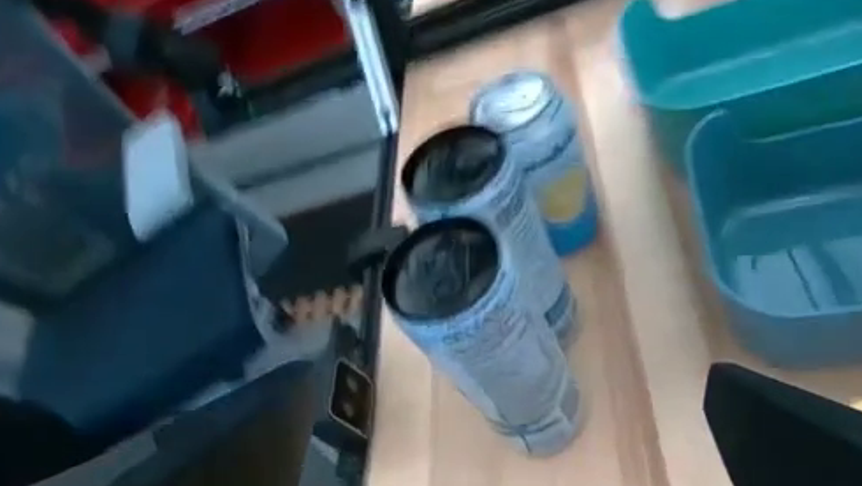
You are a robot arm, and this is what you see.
In comparison to the silver-topped can located at (519, 106), how is the silver soda can located at (465, 317) placed relative to the camera: farther or closer?
closer
Considering only width, is the silver soda can located at (465, 317) narrow enough to pass between fingers opened to 3 cm?
No
vertically in the picture, does the silver soda can located at (465, 317) go down or up to reach the silver-topped can located at (519, 106)?
up
